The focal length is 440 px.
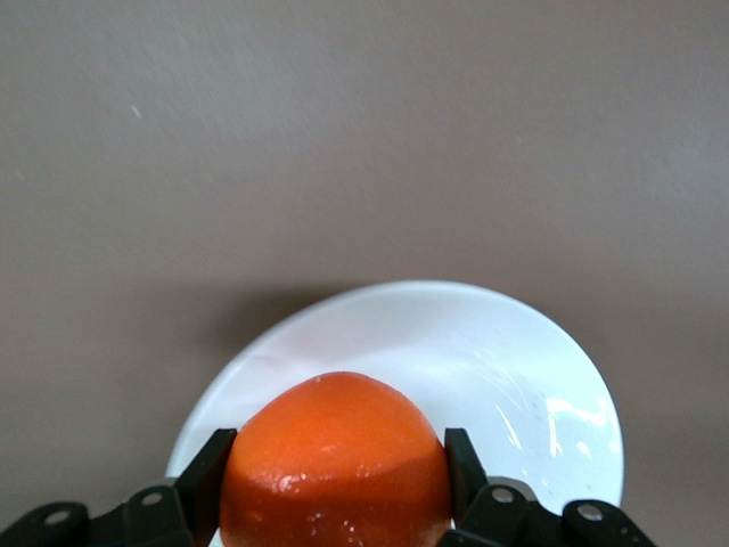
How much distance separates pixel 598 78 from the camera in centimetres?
22.5

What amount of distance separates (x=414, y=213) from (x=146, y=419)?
166mm

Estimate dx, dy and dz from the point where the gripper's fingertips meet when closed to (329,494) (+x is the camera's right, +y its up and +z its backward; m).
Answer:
(0.000, 0.004, 0.045)

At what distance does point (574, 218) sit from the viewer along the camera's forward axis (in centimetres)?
23.6

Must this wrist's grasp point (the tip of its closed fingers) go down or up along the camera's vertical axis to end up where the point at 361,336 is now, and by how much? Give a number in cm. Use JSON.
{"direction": "up", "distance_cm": 3.5}

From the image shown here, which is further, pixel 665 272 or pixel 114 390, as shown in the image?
pixel 665 272

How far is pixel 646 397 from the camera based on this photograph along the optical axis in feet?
0.871

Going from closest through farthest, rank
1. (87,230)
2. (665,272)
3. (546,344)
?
(87,230) < (546,344) < (665,272)

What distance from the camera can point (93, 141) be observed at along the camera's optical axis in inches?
7.41

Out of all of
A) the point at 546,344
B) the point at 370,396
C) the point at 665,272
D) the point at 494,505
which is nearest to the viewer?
the point at 494,505

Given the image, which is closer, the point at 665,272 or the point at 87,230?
the point at 87,230

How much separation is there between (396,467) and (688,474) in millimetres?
263

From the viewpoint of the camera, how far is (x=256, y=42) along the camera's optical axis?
19.3 centimetres

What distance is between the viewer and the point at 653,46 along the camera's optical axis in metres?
0.227

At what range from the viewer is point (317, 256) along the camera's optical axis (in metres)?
0.216

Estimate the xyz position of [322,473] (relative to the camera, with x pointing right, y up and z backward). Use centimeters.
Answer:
(-1.3, -5.4, -12.2)

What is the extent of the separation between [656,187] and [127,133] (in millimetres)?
269

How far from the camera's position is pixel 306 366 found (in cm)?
20.5

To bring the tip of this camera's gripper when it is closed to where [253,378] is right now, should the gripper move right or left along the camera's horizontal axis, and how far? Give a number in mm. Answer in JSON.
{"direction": "left", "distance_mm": 42}

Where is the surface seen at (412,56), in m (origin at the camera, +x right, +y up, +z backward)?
(0.021, 0.104, -0.206)

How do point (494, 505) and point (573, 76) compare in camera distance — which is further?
point (573, 76)

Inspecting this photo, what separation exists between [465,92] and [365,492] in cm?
18.2

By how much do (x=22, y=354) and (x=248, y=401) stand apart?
0.341 feet

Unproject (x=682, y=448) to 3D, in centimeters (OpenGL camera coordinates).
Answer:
(20.0, -10.8, -27.8)

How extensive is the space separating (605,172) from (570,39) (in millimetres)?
70

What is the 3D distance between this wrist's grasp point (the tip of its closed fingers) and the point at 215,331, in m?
0.088

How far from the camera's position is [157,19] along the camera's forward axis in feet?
0.606
